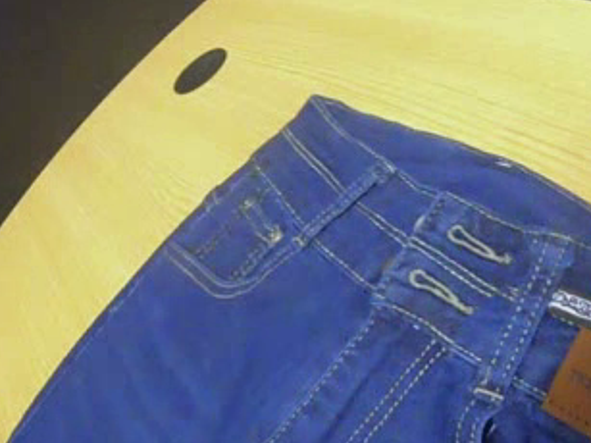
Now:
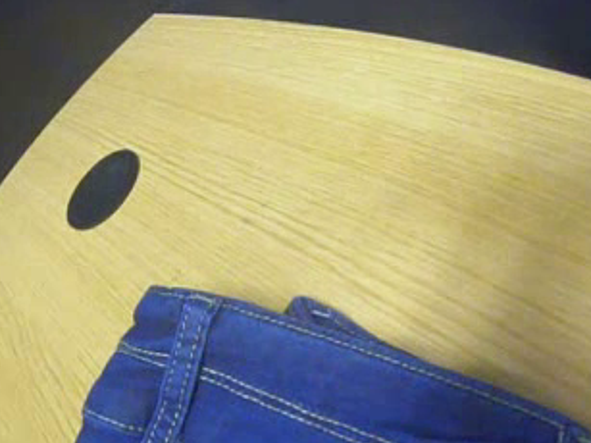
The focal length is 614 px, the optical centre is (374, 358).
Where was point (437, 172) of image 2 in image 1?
[489, 55]
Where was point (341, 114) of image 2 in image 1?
[415, 25]
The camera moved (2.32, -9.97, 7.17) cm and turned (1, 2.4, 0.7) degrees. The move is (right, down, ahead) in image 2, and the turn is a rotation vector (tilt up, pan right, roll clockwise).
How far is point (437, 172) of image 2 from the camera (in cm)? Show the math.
Match in image 1: (489, 55)
Lens distortion: too large to triangulate
Depth ≈ 22.2 cm
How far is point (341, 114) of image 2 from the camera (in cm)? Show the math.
Match in image 1: (415, 25)
Lens distortion: too large to triangulate
Depth ≈ 25.6 cm
